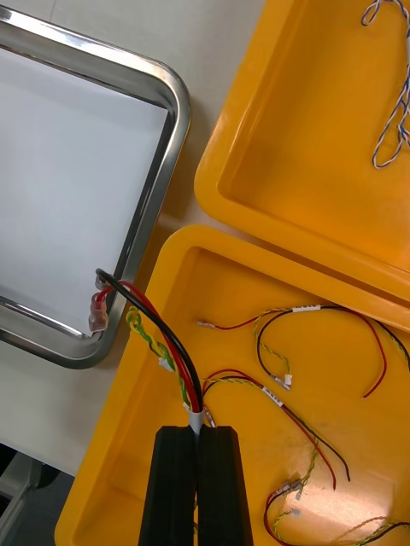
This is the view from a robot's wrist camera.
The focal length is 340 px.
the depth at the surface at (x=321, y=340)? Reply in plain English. In camera coordinates, the surface at (x=321, y=340) has a depth of 0.289 meters.
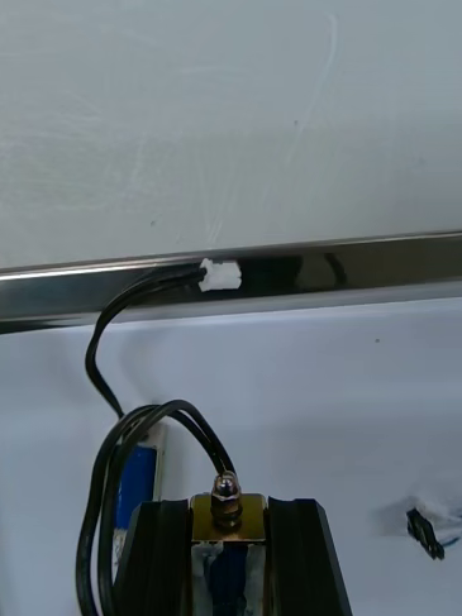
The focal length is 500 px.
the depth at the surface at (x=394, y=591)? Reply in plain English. In camera coordinates, the surface at (x=394, y=591) has a depth of 0.171 meters.
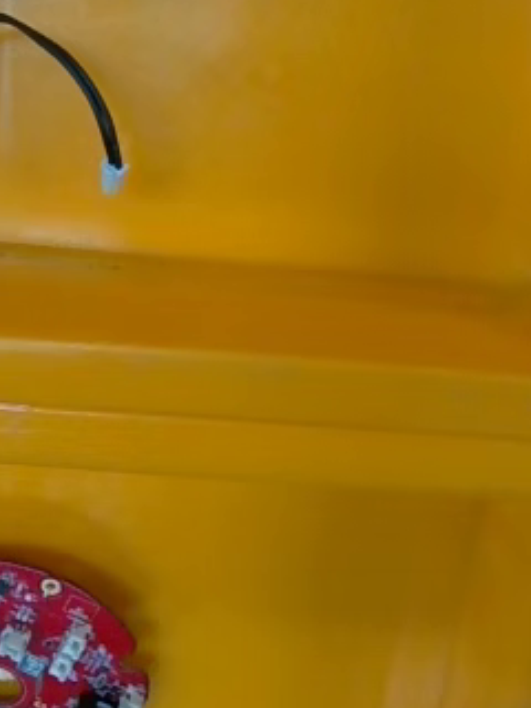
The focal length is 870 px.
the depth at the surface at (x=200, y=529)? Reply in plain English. In camera coordinates, the surface at (x=200, y=529) has a depth of 0.272 meters.
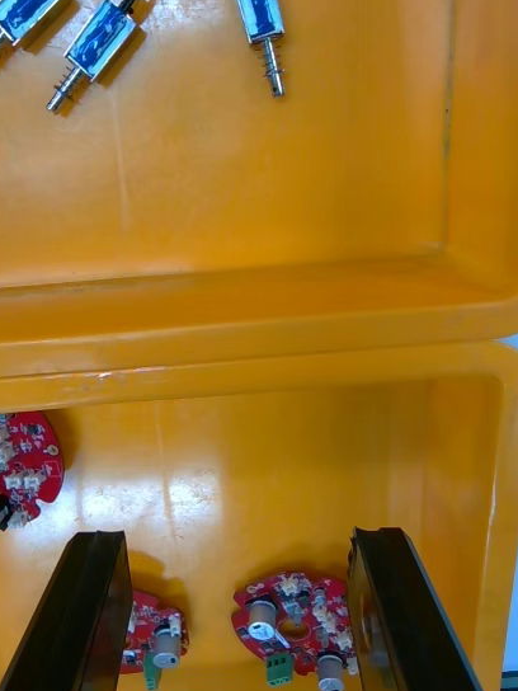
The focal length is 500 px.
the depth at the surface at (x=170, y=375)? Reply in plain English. In camera coordinates, the surface at (x=170, y=375) has a depth of 0.183 meters.
